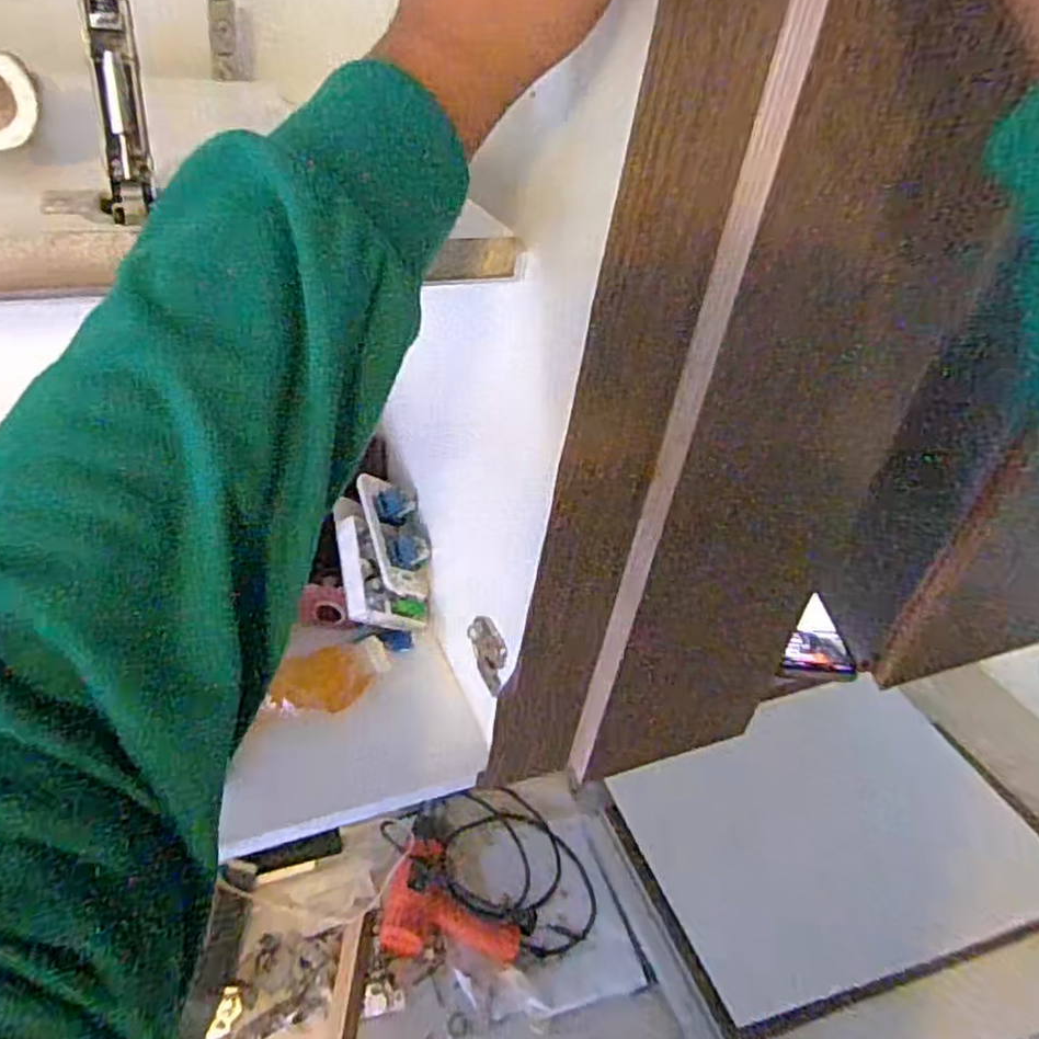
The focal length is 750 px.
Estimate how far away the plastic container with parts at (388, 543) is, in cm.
65.9
